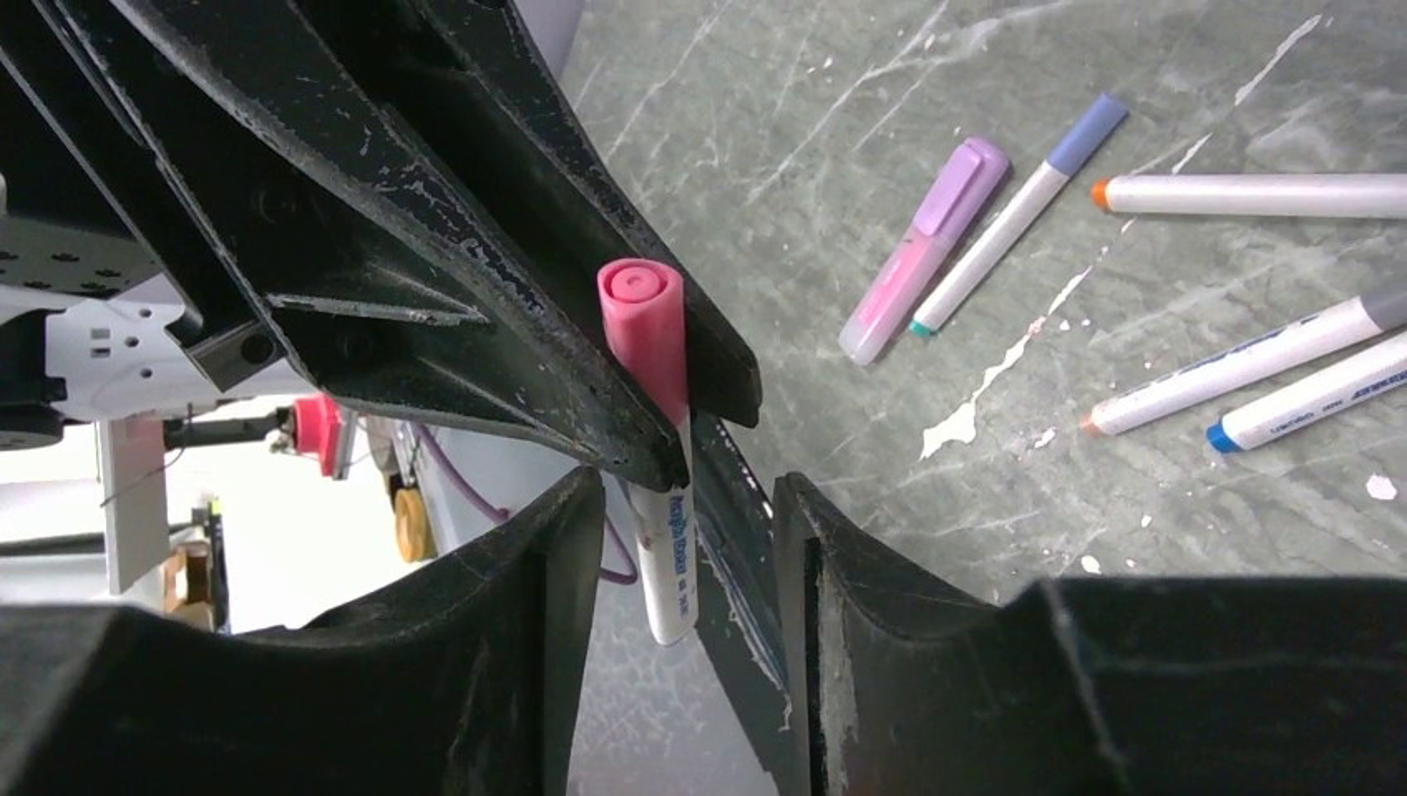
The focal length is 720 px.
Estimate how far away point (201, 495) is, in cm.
282.8
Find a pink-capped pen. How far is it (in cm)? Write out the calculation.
Location: (969, 178)
Edge pixels: (848, 355), (992, 144)
Size in the image = sqrt((992 - 848)^2 + (355 - 144)^2) = 255 px
Real size: about 11.7 cm
Distance = focal length * real size / size in the image = 720 * 11.7 / 255 = 33.0 cm
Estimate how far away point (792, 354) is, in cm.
41.9
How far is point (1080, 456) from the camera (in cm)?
28.7
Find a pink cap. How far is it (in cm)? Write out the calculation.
Location: (637, 282)
Edge pixels: (639, 258), (645, 392)
Size in the image = sqrt((645 - 639)^2 + (392 - 258)^2) = 134 px
Real size: about 2.1 cm
Distance = focal length * real size / size in the image = 720 * 2.1 / 134 = 11.3 cm
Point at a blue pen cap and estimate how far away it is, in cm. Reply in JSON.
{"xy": [1067, 158], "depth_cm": 28.1}
